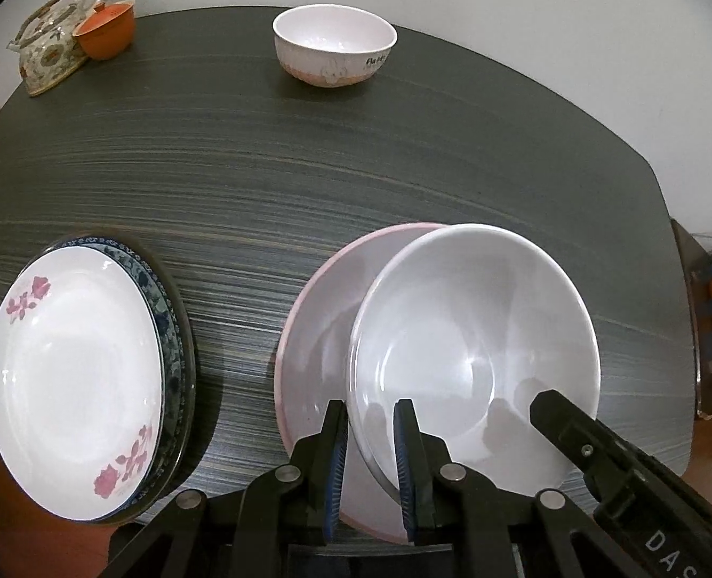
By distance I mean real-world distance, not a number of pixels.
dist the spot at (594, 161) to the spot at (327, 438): 19 in
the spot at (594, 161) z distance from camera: 13 in
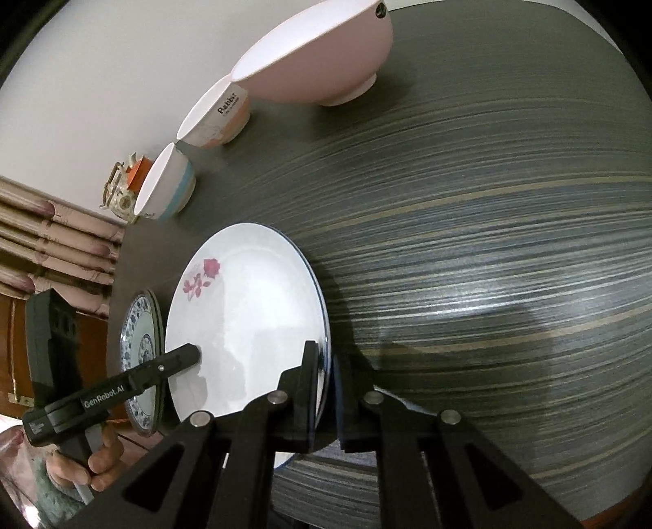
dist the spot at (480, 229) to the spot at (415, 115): 4 in
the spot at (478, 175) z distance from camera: 4 in
